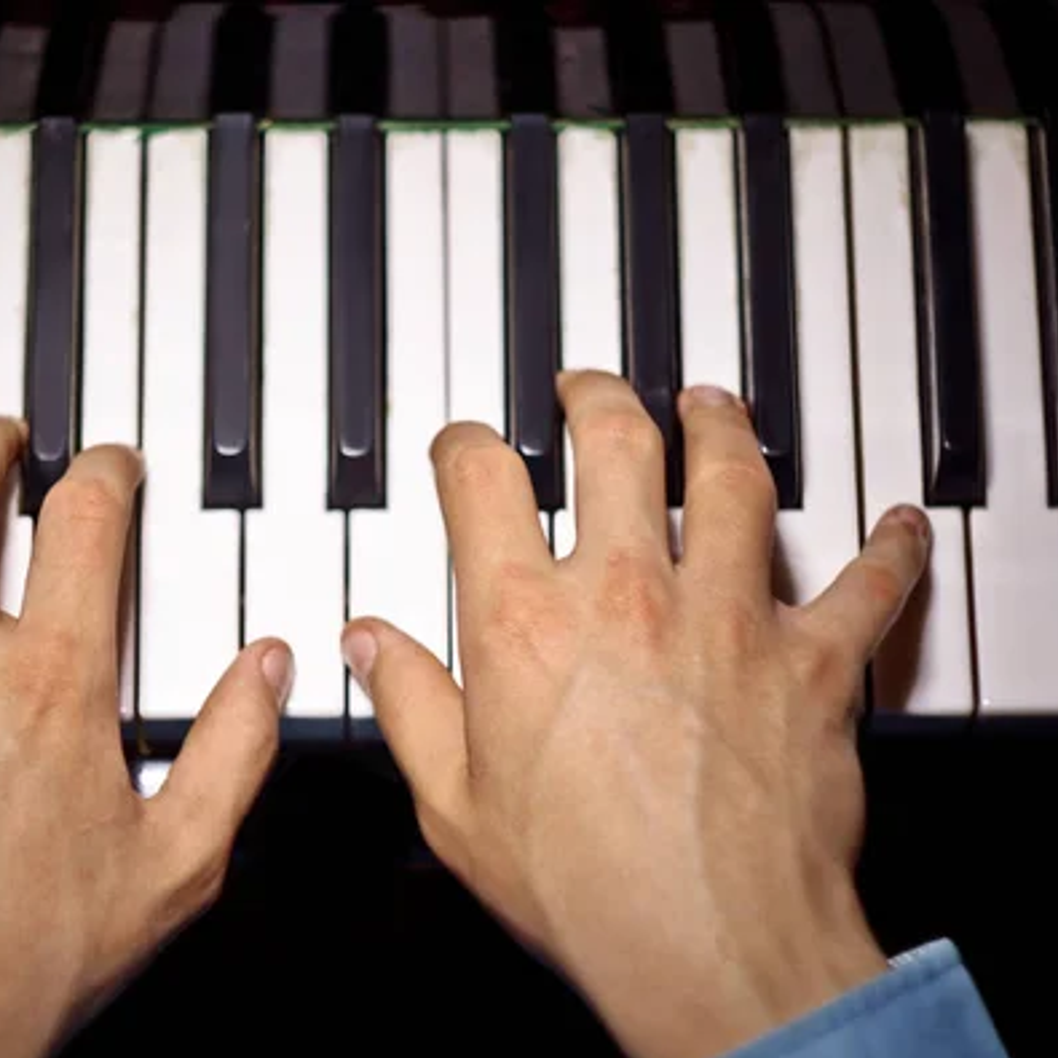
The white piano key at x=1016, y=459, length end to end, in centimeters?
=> 14.0 cm
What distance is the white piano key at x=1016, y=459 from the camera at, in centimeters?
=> 49.5 cm
